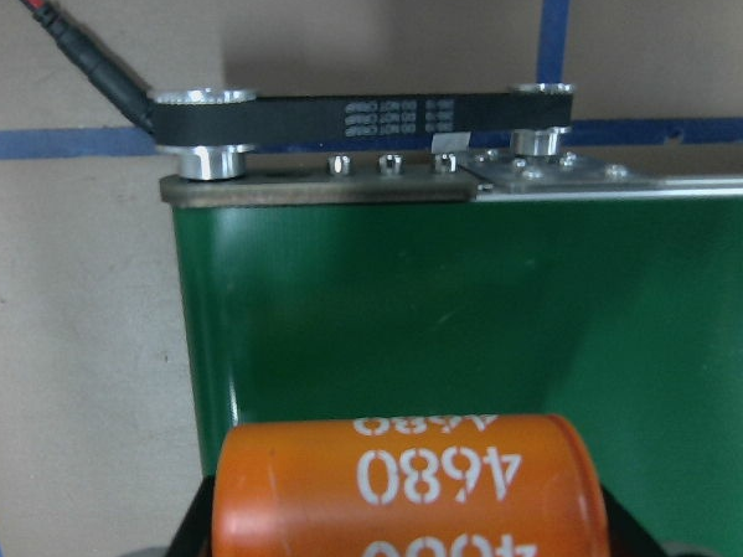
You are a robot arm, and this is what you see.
Q: If a scanner swept across the photo starting from its left edge, which would it reach first, the orange cylinder at column 418, row 498 or the black connector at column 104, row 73?
A: The black connector.
Q: Two claims: the orange cylinder at column 418, row 498 is to the left of the black connector, or the orange cylinder at column 418, row 498 is to the right of the black connector, from the camera's view. Which direction appears in the false claim: right or left?
A: Left.
Q: Towing the orange cylinder at column 418, row 498 and the black connector away from the lens together, is the orange cylinder at column 418, row 498 the trailing one?
A: Yes.
